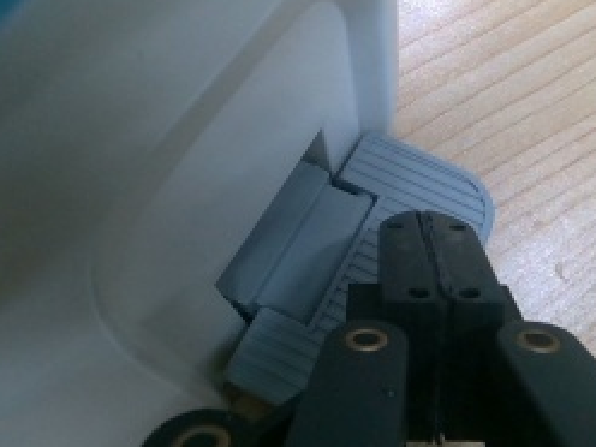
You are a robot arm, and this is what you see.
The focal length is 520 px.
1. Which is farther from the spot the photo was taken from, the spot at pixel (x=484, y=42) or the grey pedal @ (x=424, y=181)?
the spot at pixel (x=484, y=42)
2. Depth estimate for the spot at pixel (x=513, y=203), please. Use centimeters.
13.3 centimeters from the camera.
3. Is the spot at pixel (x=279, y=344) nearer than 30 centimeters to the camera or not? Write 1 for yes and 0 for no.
1
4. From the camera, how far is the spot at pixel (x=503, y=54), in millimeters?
Looks like 160 millimeters.
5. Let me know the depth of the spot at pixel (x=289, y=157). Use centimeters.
I'd estimate 10.9 centimeters.
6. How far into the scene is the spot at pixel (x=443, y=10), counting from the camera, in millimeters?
That's 175 millimeters.
